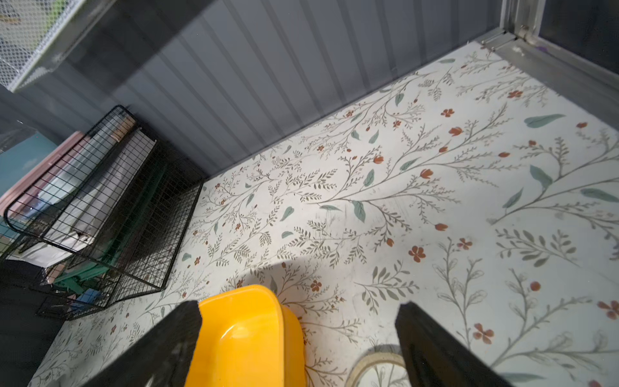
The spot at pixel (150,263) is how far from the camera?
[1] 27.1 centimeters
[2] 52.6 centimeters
[2]
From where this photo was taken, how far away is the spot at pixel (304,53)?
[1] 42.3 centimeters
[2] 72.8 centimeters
[1]
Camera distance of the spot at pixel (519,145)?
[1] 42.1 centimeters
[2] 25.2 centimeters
[2]
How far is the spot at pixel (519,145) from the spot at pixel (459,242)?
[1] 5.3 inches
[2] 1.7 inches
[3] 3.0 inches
[1]
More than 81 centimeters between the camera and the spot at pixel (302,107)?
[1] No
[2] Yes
[1]
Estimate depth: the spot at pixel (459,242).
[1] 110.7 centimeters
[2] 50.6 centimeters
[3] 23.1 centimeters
[3]
